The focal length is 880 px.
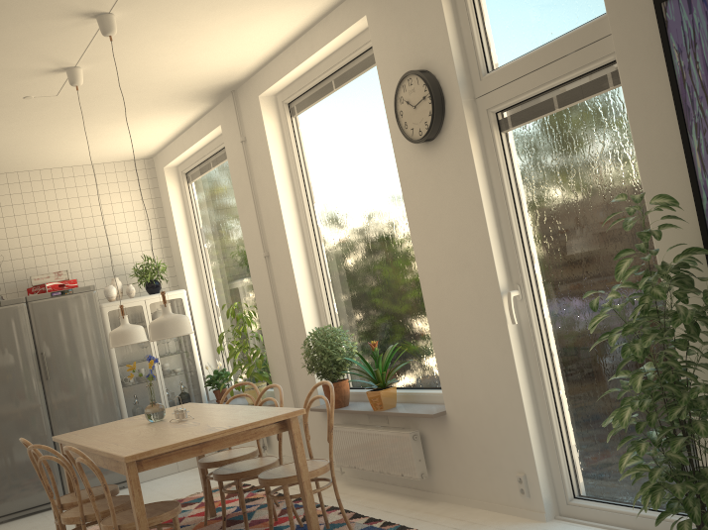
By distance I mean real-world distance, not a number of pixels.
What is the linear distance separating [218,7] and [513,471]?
2863mm

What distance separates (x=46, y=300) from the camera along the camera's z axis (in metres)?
7.32

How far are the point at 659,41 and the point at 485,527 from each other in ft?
7.96

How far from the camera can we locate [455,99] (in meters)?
4.30

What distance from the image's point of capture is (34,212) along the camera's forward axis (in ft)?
25.8

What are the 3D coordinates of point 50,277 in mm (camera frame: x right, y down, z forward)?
(-2575, 110, 7458)

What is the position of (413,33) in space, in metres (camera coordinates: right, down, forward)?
(0.30, -1.19, 4.51)

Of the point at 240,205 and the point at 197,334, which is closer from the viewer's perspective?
the point at 240,205

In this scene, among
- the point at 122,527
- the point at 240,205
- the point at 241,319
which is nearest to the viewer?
the point at 122,527

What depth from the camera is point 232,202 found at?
291 inches

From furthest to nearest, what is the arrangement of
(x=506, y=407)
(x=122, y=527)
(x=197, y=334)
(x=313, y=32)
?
(x=197, y=334) > (x=313, y=32) > (x=506, y=407) > (x=122, y=527)

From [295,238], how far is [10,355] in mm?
2713

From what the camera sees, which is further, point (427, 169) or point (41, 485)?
point (41, 485)

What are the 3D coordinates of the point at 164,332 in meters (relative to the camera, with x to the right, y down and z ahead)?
(-0.94, 0.34, 4.36)

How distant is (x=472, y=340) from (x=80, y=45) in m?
2.68

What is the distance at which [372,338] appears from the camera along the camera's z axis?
18.8ft

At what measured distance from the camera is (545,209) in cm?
404

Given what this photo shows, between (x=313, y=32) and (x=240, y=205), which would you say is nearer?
(x=313, y=32)

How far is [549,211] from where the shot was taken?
158 inches

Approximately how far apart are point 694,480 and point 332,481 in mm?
2106

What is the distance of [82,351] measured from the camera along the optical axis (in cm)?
741

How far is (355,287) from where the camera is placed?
5810mm

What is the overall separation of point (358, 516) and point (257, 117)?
2897 millimetres
